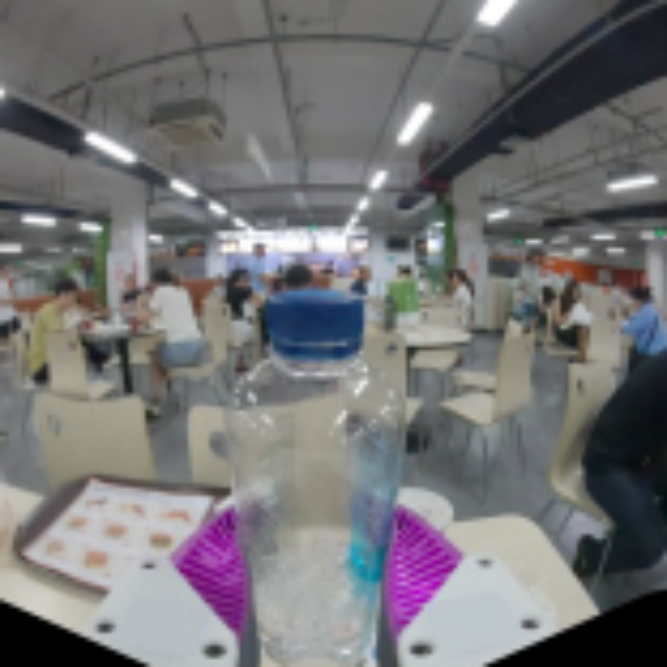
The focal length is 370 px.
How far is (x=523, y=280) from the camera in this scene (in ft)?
20.53

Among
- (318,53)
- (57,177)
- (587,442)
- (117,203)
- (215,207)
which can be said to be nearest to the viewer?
(587,442)

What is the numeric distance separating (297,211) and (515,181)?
14.767 ft

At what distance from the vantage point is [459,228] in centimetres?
650.1

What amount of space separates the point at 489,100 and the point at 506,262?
3.50 metres

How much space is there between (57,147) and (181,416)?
3789mm

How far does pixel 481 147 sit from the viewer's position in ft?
14.49

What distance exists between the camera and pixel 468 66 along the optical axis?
10.379 feet

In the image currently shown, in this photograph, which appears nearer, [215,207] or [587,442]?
[587,442]

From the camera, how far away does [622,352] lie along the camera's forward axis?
2.82 metres

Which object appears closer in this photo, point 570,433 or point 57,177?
point 570,433

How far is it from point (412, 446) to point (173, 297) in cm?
208.5

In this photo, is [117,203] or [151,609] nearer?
[151,609]

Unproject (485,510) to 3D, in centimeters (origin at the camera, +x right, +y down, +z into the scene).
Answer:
(79.2, 89.3, 164.9)

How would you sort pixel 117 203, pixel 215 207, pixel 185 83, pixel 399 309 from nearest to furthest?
pixel 399 309
pixel 185 83
pixel 117 203
pixel 215 207

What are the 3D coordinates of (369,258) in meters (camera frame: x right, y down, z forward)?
(0.711, -1.465, 7.173)

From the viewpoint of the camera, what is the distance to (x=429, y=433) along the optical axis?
2603mm

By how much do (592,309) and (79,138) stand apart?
20.310 feet

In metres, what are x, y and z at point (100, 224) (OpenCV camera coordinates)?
(-4.514, -2.236, 6.060)

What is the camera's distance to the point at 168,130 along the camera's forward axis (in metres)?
3.59

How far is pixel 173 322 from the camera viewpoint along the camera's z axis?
2.70 meters

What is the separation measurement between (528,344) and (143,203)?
22.113ft

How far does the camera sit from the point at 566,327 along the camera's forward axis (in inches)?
136.35
